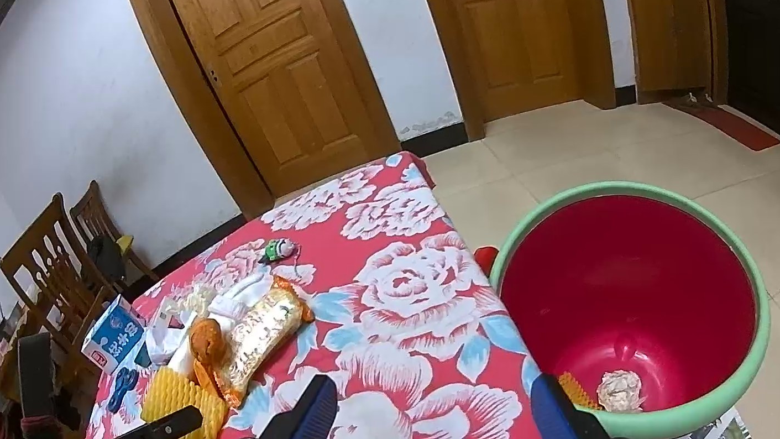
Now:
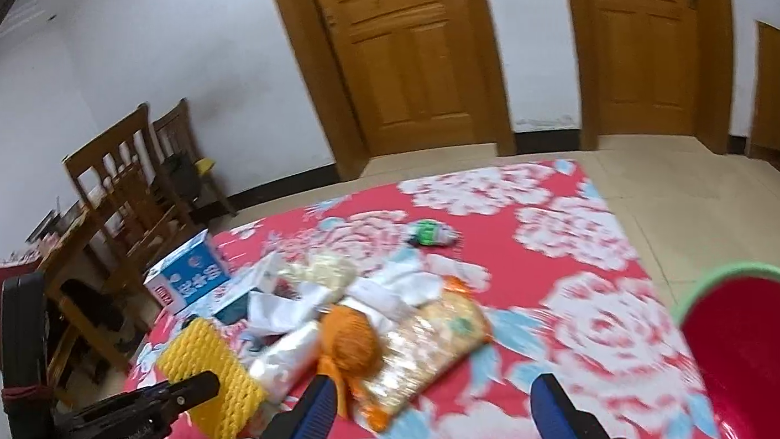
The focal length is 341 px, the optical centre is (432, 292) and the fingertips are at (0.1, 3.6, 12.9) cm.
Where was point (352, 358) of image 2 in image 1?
[202, 350]
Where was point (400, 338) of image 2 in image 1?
[240, 331]
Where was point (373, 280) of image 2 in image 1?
[225, 295]
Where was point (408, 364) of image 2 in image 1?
[246, 349]
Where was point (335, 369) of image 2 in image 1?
[201, 366]
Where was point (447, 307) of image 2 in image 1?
[271, 299]
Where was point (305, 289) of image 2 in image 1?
[184, 316]
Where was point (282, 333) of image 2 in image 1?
[171, 353]
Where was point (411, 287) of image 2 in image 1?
[252, 294]
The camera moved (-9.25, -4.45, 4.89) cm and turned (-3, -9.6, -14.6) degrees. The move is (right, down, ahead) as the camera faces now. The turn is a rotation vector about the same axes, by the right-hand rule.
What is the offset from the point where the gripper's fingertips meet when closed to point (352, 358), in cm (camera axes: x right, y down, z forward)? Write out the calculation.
Same point in image 1: (202, 350)
Lens distortion: too large to triangulate
Depth ≈ 18.4 cm
Right of the camera ≈ -4.5 cm
Down from the camera ≈ 3.7 cm
From the fingertips = (right, down, depth) - fingertips = (-4.5, 3.7, 18.4) - (0.1, 3.6, 12.9) = (-4.6, 0.1, 5.5) cm
Between the fingers? no
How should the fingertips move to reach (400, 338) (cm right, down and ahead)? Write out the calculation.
Same point in image 1: (240, 331)
Lens distortion: too large to triangulate
Depth ≈ 21.2 cm
Right of the camera = (x - centre x) * depth / focal length = (400 - 432) * 21.2 / 341 = -2.0 cm
Down from the camera = (y - centre y) * depth / focal length = (338 - 292) * 21.2 / 341 = 2.9 cm
From the fingertips = (right, down, depth) - fingertips = (-2.0, 2.9, 21.2) - (0.1, 3.6, 12.9) = (-2.1, -0.7, 8.3) cm
Between the fingers? no
